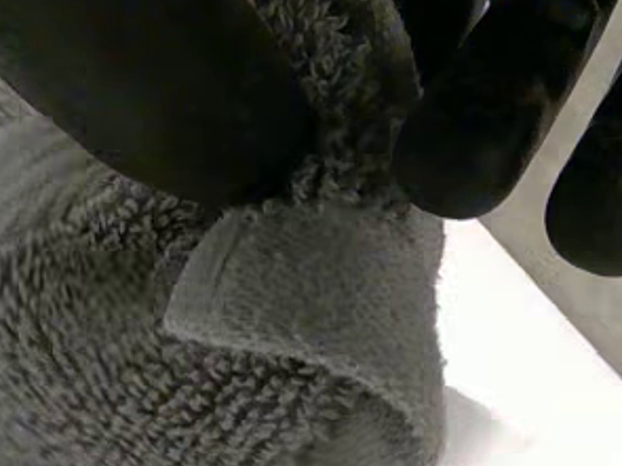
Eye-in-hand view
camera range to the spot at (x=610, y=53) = 643 mm
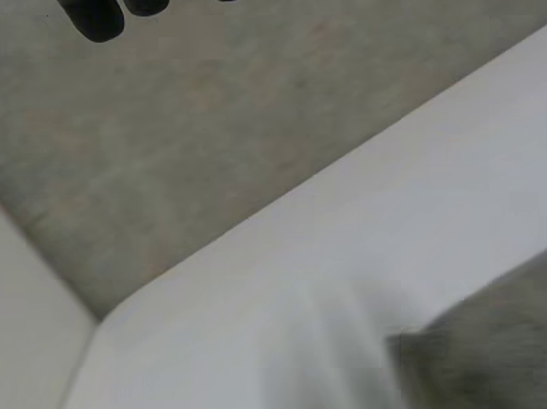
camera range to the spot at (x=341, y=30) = 608 mm
